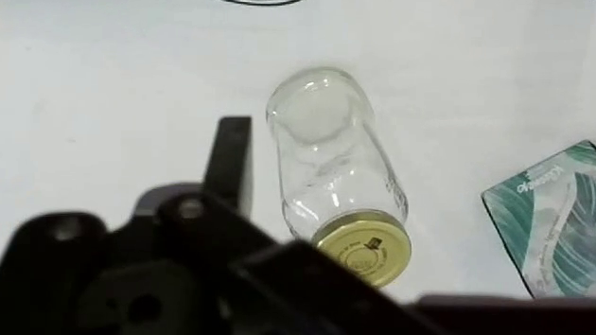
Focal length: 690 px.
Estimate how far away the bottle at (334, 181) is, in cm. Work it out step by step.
Real size ~ 7.9 cm
Edge pixels: (282, 202), (389, 160)
Apparent size = sqrt((389 - 282)**2 + (202 - 160)**2) = 115 px
Distance from the camera = focal length * real size / apparent size = 690 * 7.9 / 115 = 47.4 cm
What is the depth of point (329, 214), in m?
0.448
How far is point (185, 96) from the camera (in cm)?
57.0
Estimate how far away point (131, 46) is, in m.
0.538
